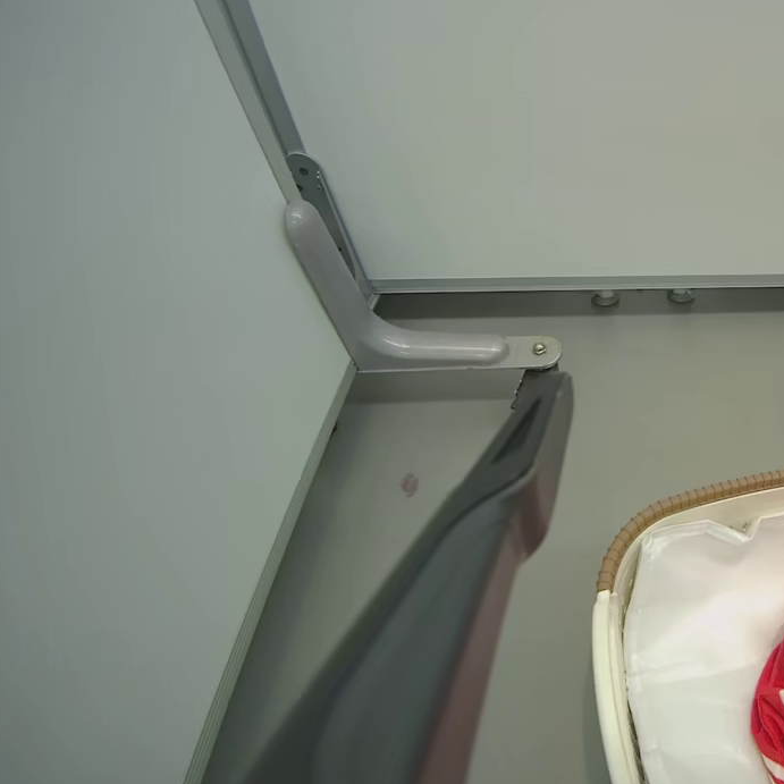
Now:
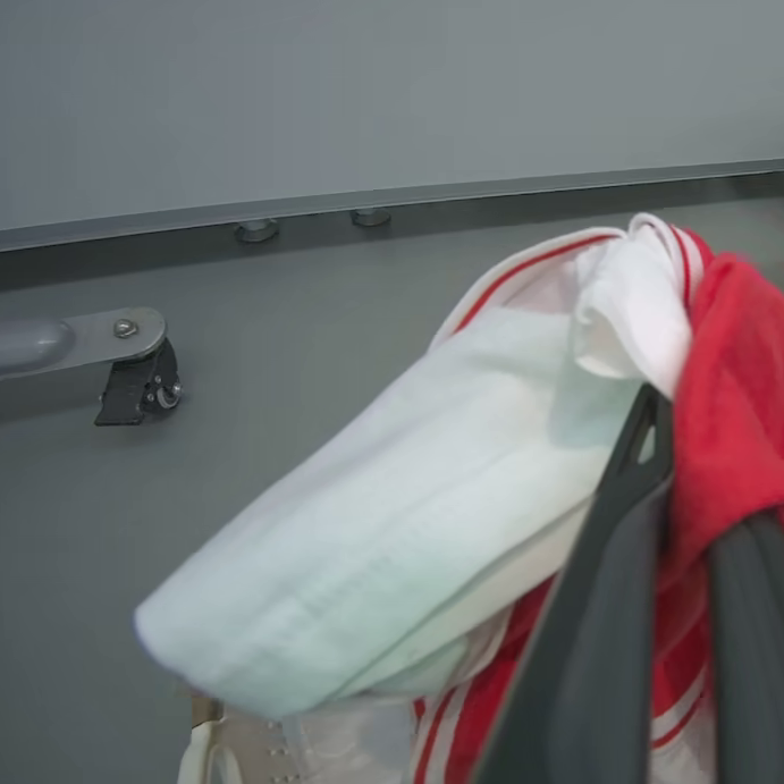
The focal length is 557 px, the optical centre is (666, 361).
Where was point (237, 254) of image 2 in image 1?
[588, 313]
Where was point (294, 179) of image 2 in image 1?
[645, 264]
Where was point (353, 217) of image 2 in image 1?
[669, 294]
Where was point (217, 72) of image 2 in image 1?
[623, 190]
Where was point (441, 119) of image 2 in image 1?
[755, 227]
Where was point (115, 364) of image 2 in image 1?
[526, 371]
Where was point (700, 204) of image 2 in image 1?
out of view
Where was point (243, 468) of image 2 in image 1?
[584, 459]
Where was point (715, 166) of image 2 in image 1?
out of view
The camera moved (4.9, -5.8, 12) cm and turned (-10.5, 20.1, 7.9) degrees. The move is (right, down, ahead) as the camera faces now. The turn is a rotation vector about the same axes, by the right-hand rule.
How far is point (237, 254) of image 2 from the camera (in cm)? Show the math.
Match in image 1: (588, 313)
Lens distortion: too large to triangulate
Estimated depth ≈ 53.1 cm
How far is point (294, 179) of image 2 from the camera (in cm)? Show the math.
Match in image 1: (645, 264)
Lens distortion: too large to triangulate
Estimated depth ≈ 47.3 cm
